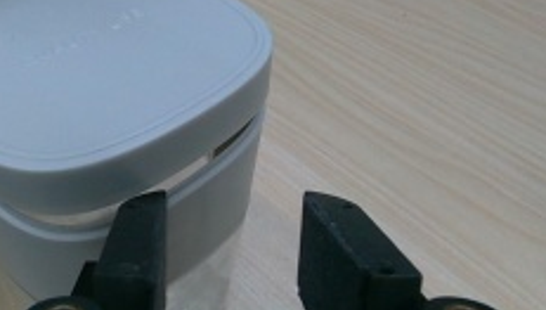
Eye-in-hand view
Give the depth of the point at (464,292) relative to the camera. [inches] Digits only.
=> 9
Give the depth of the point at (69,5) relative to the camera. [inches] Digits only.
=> 5
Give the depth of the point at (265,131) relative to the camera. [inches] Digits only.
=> 11
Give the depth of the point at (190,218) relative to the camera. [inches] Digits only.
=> 5
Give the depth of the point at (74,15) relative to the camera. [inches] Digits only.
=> 5
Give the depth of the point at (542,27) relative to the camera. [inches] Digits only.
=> 15
